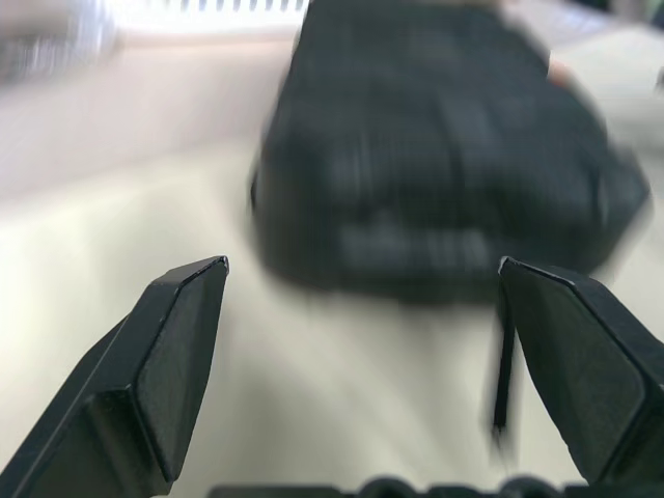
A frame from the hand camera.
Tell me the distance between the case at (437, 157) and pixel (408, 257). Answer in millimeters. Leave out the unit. 34
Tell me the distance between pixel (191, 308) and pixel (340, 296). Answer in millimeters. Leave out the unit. 81
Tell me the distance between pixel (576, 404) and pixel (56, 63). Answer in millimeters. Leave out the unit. 315
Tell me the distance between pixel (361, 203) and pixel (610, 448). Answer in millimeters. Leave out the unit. 90
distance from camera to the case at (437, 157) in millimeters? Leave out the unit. 128
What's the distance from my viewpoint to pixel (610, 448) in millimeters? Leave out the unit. 64
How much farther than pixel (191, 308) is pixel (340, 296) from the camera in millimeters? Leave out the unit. 75
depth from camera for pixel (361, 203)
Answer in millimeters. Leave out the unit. 132
